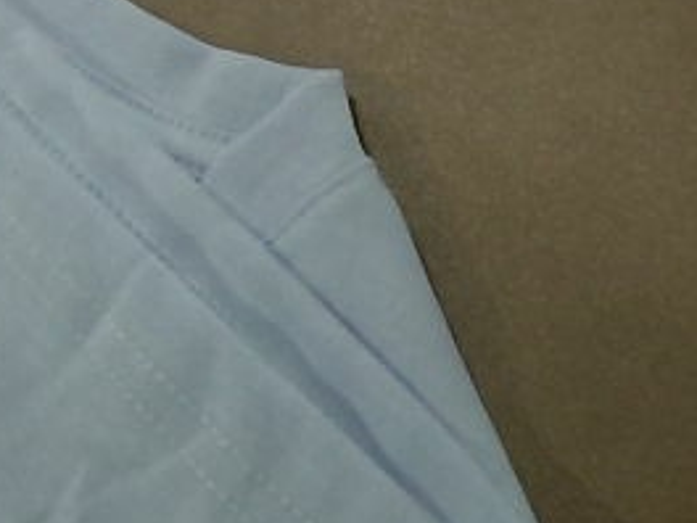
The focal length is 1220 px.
distance camera to the spot at [199, 503]: 19.0 cm
measured depth of the spot at [410, 392]: 18.6 cm
measured depth of the spot at [513, 405]: 18.1 cm
camera depth of the spot at [17, 471]: 20.3 cm
